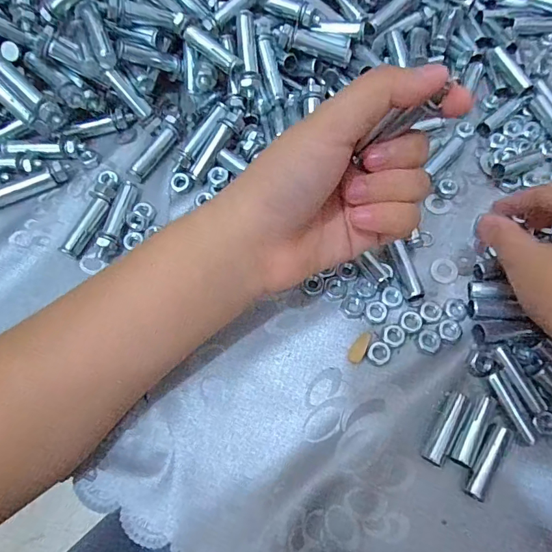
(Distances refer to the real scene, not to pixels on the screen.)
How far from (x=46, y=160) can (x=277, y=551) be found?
270mm

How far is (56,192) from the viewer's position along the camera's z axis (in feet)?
0.947

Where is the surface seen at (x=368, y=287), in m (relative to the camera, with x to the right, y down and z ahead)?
(0.056, 0.007, 0.268)

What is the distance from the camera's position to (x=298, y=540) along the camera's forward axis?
220mm

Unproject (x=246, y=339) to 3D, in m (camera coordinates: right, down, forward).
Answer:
(-0.018, 0.037, 0.260)

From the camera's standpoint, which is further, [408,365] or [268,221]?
[408,365]

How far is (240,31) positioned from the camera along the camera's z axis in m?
0.292

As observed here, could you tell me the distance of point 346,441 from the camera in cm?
23.2

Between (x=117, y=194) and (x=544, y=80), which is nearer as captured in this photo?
(x=117, y=194)

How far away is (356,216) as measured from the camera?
0.204 metres

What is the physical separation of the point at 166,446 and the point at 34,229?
0.518 feet

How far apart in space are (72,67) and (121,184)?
0.087 m

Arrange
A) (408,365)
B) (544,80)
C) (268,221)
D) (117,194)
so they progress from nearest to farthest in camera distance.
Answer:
(268,221) < (408,365) < (117,194) < (544,80)

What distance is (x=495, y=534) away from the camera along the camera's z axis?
0.737 ft

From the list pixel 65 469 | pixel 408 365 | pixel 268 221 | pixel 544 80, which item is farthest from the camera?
pixel 544 80

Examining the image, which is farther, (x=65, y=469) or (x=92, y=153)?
(x=92, y=153)

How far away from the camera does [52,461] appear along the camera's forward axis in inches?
8.21

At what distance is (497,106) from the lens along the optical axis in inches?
12.70

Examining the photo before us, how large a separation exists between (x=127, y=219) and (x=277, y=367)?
0.132 m

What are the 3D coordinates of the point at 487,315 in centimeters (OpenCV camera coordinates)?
(12.3, 2.3, 26.0)

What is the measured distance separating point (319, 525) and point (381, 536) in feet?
0.102

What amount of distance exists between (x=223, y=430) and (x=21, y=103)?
9.55 inches

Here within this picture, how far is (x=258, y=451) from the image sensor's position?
0.235 metres
